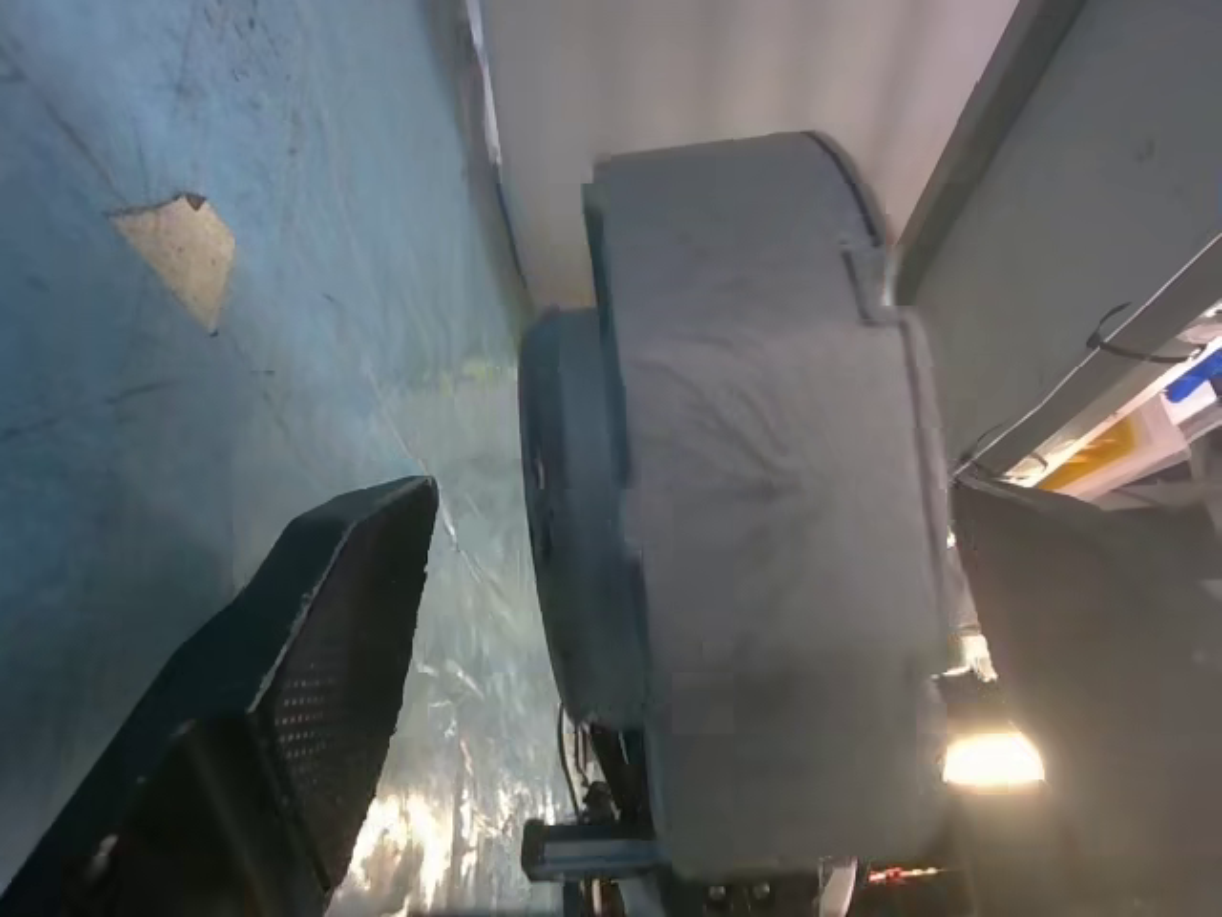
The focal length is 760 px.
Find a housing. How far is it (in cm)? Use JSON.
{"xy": [764, 514], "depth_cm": 6.8}
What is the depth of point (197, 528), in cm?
12.2
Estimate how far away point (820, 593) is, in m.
0.066
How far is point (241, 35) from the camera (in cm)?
16.0
